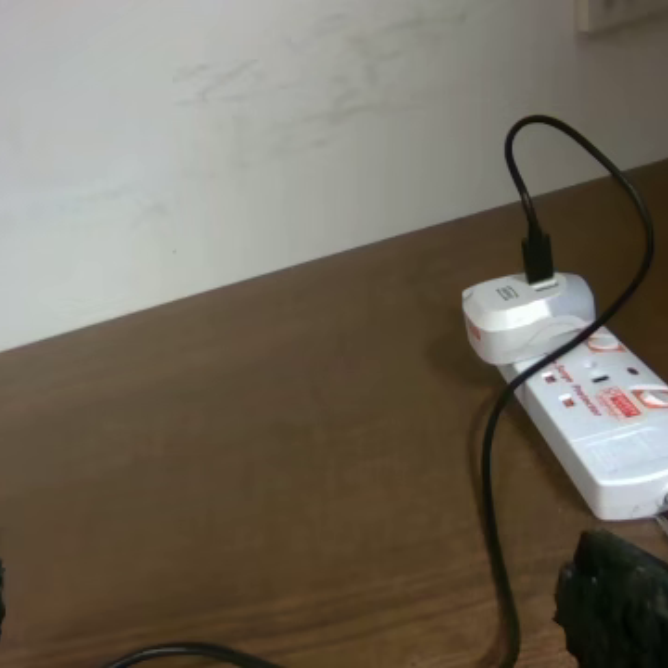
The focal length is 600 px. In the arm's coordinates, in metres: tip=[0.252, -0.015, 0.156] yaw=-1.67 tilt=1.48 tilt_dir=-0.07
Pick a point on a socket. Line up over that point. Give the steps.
Socket: pixel (607, 407)
Spot straight below the gripper: below the picture
Gap right in the picture ≈ 0.125 m
Gap up in the picture ≈ 0.178 m
Picture right, in the arm's axes = (cos(yaw), sin(yaw)) = (cos(-1.67), sin(-1.67)) = (-0.099, -0.995)
Picture up, in the arm's axes = (-sin(yaw), cos(yaw)) = (0.995, -0.099)
Move = gap right × picture right + gap up × picture up = 0.125 × (-0.099, -0.995) + 0.178 × (0.995, -0.099) = (0.165, -0.142) m
Target = tip + move = (0.252, -0.015) + (0.165, -0.142) = (0.417, -0.157) m
Distance to move = √(0.165² + (-0.142)²) = 0.218 m
Lined up before moving (within 0.02 m)? 0.218 ≥ 0.02, so no
